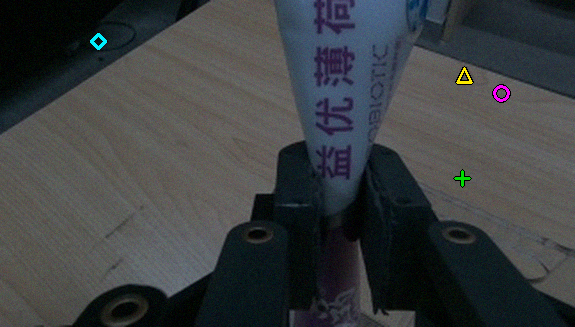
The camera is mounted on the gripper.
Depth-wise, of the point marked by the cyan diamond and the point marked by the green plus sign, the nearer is the point marked by the green plus sign.
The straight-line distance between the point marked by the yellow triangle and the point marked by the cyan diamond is 1500 millimeters.
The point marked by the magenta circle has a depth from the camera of 307 millimeters.
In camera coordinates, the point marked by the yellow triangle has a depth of 323 millimeters.
